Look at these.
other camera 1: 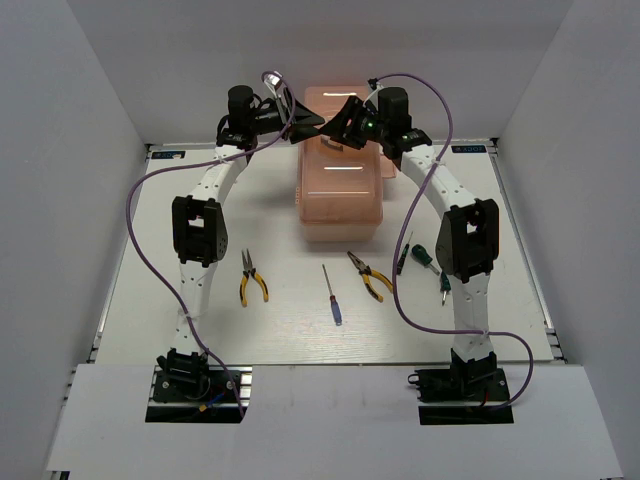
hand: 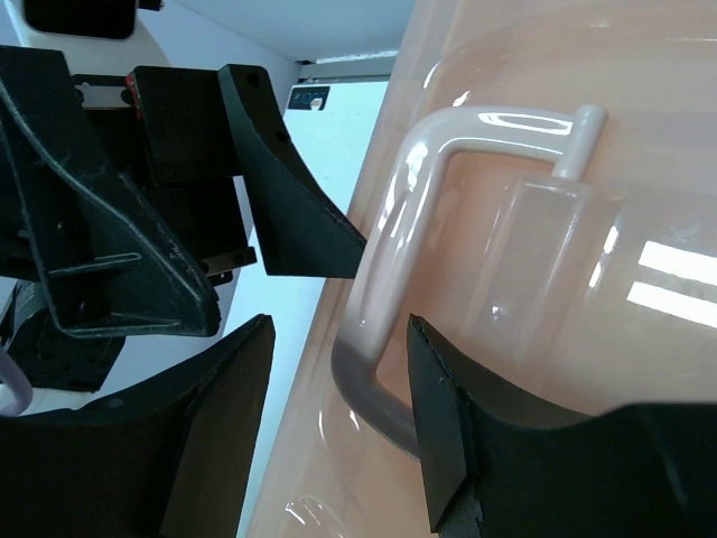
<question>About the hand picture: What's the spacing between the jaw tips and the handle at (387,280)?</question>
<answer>approx. 0.9 in</answer>
